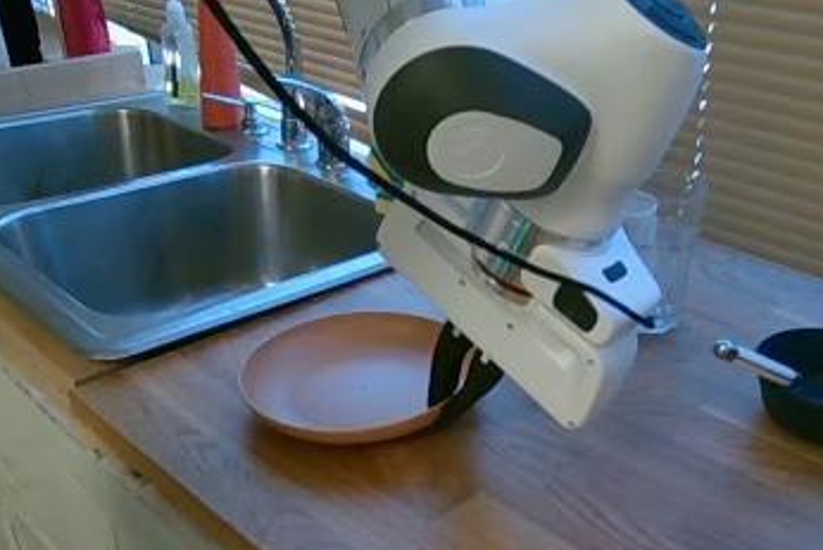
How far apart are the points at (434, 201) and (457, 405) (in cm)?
15.1
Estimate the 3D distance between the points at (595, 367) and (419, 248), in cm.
15.3
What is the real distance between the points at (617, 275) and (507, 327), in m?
0.085
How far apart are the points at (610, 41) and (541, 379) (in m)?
0.222
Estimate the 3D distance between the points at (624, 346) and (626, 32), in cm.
18.8
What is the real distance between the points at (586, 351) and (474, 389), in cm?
11.9
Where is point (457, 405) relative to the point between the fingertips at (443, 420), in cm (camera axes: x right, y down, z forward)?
1.2, -1.1, -3.3
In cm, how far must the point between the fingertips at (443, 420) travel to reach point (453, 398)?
3.7
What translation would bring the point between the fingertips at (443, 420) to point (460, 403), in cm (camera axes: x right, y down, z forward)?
1.4, -1.3, -3.5
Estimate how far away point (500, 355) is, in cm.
62.0
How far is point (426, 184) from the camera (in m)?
0.476
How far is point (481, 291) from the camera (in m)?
0.610
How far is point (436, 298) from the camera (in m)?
0.638
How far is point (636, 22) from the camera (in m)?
0.453
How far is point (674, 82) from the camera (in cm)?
47.2
